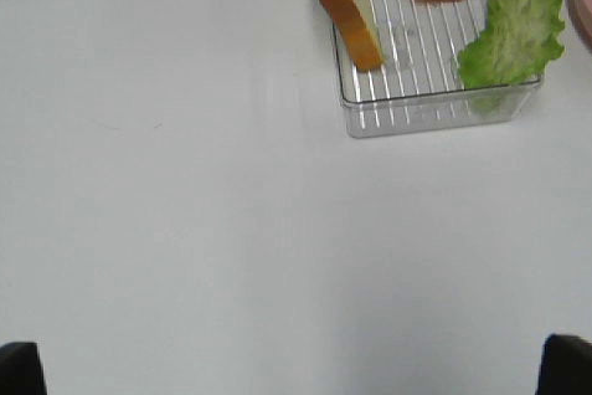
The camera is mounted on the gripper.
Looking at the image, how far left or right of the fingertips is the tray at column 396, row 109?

right 76 millimeters

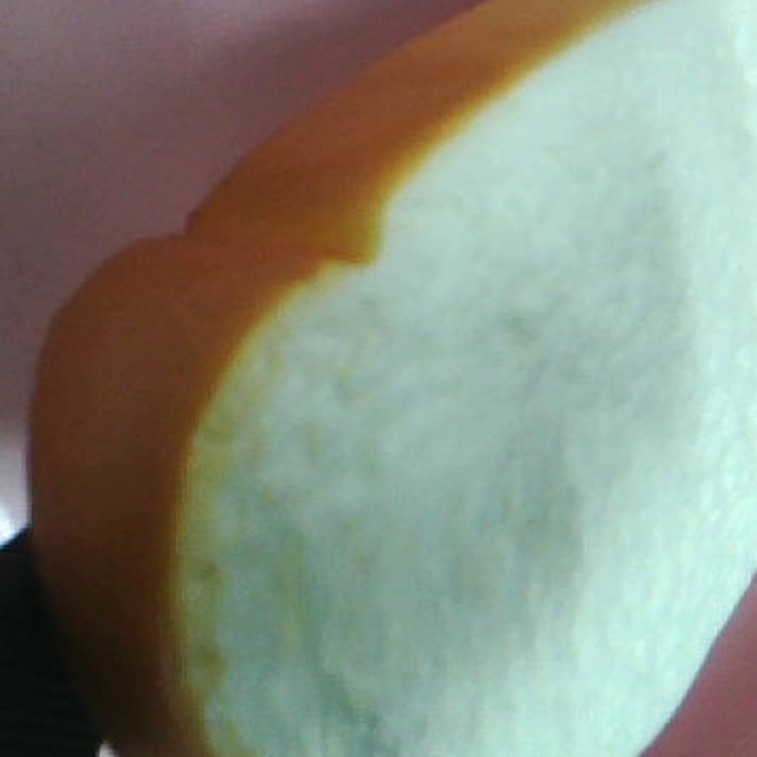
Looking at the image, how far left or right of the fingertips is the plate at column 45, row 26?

left 48 millimeters

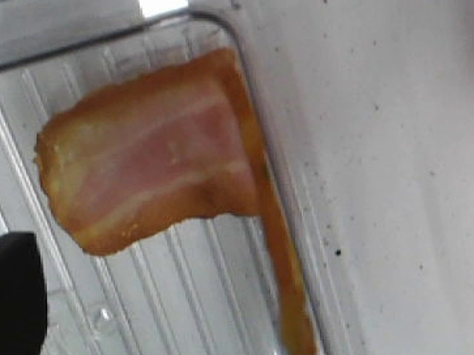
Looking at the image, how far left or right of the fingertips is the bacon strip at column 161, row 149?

left 35 millimeters

